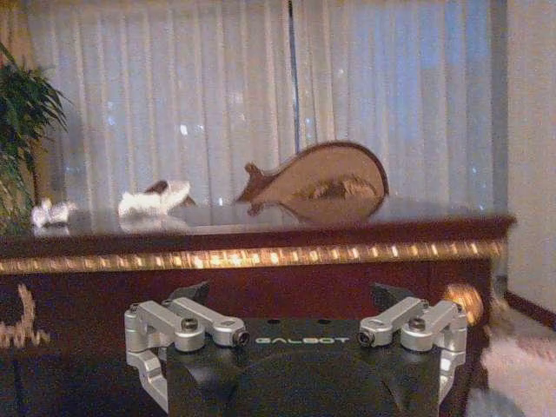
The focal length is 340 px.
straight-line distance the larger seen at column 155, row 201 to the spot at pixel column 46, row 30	2.97 meters.
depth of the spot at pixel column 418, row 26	2.61 meters.
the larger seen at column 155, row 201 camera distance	0.64 meters.
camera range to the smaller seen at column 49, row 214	0.52 meters.
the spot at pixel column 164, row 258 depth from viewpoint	0.39 meters.
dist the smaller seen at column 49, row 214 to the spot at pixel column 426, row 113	2.72 meters.
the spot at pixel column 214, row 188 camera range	2.75 meters.
